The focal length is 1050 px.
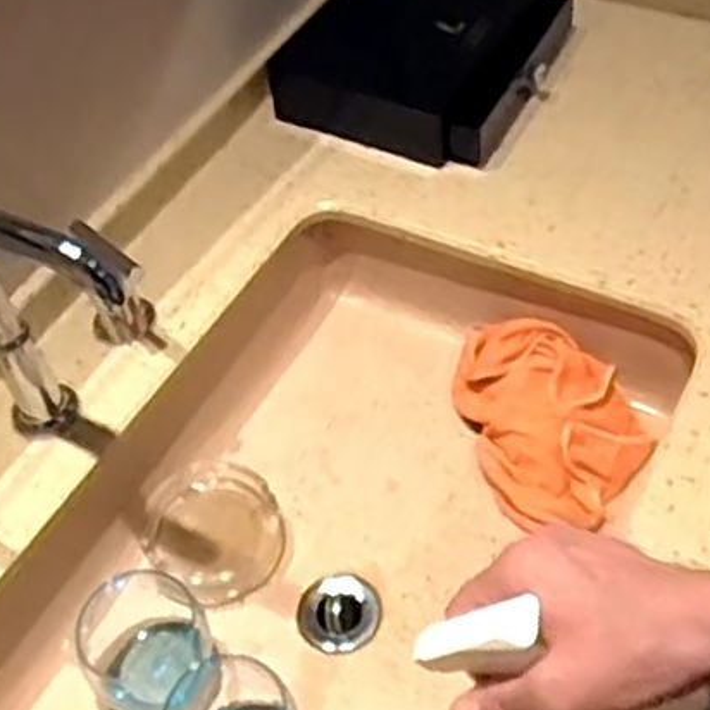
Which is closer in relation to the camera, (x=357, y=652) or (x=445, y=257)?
(x=357, y=652)

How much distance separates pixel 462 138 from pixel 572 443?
0.286m

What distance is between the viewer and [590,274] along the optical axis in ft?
2.772

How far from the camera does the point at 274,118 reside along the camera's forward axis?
998mm

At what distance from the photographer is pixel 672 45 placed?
1.048m

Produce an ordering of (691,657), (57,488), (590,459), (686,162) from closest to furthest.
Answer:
(691,657) < (57,488) < (590,459) < (686,162)

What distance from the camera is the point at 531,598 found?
44.2 centimetres

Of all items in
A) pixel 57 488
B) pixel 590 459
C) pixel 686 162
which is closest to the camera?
pixel 57 488

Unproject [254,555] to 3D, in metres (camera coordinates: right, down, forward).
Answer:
(-0.079, 0.157, 0.829)

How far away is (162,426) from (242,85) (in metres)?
0.350

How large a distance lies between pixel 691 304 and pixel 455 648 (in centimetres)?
44.8

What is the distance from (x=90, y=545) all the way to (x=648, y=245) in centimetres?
50.2

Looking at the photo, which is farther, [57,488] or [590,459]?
[590,459]

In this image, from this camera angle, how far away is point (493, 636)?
44.3 cm

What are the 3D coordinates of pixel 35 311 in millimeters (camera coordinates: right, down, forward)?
(-252, -35, 831)

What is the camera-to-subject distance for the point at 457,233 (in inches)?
34.77

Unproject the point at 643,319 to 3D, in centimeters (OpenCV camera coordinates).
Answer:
(23.0, -2.8, 83.3)

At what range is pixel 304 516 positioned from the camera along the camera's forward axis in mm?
848

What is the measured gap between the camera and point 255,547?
833 mm

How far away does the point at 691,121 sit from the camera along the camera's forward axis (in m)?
0.962

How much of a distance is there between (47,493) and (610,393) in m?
0.445

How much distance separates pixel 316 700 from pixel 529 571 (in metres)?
0.348

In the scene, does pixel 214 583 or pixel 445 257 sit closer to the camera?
pixel 214 583
